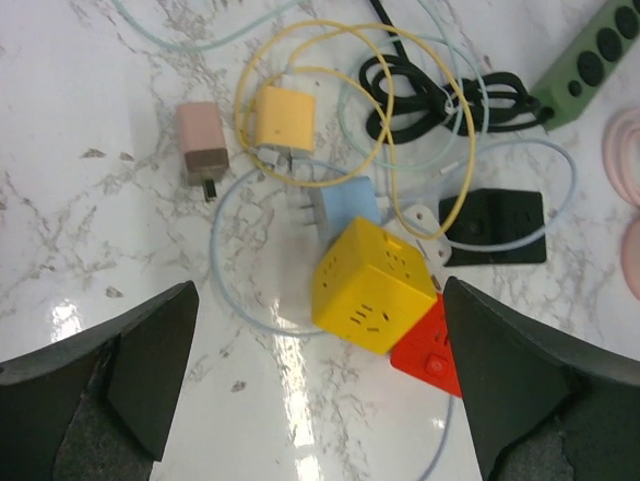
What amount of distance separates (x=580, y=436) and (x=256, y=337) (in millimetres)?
255

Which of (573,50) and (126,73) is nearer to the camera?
(126,73)

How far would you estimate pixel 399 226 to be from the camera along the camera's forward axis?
338mm

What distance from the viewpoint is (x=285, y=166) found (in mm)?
326

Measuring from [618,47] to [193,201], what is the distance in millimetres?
461

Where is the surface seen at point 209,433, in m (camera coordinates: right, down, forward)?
(-0.075, 0.130, 0.289)

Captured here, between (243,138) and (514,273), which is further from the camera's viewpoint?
(514,273)

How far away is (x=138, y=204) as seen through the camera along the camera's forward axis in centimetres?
28.7

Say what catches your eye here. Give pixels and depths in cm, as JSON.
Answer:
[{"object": "green power strip", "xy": [593, 59], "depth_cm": 42.3}, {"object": "yellow cube socket", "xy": [370, 288], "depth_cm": 26.2}, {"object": "white plug", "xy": [438, 248], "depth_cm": 35.3}, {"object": "red cube socket", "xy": [433, 354], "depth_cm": 28.3}, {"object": "black cube socket", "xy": [495, 225], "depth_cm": 32.3}, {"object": "light blue plug", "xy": [346, 206], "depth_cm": 31.1}]

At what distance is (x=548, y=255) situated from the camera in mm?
416

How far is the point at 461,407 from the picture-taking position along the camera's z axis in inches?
14.27

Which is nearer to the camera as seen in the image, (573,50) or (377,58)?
(377,58)

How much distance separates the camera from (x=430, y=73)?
385 millimetres

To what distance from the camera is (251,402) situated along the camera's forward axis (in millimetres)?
301

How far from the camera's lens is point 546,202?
0.421 meters

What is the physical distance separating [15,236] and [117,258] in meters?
0.058

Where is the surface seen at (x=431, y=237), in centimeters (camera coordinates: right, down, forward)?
(8.0, -0.2, 30.4)

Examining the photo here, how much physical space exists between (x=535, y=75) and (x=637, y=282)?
0.243 metres
